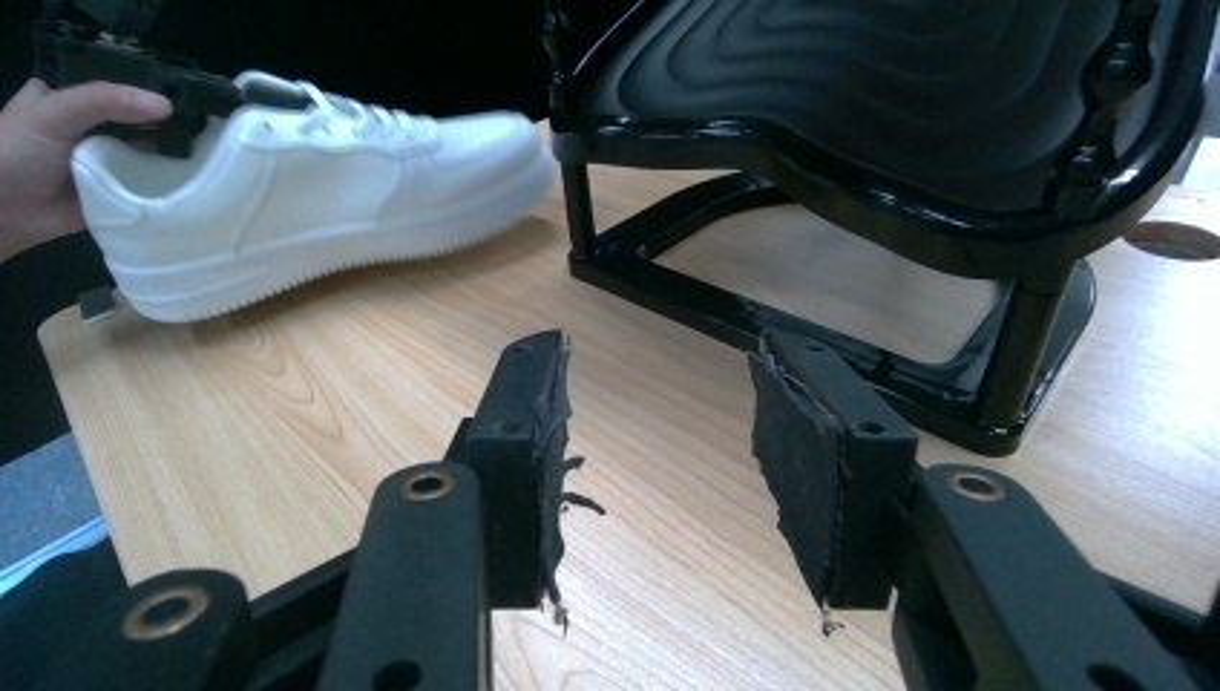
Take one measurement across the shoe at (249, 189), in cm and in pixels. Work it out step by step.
Actual size ≈ 26.2 cm
Edge pixels: (91, 232), (522, 115)
Size in pixels = √((522 − 91)² + (232 − 115)²) = 447 px
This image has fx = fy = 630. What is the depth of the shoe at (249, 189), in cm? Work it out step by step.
Depth = focal length × actual size / size in pixels = 630 × 26.2 / 447 = 36.9 cm
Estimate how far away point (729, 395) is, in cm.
30.5
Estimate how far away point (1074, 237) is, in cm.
19.9
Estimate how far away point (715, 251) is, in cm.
41.7
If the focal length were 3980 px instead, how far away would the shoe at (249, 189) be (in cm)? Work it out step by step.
Depth = focal length × actual size / size in pixels = 3980 × 26.2 / 447 = 233.3 cm
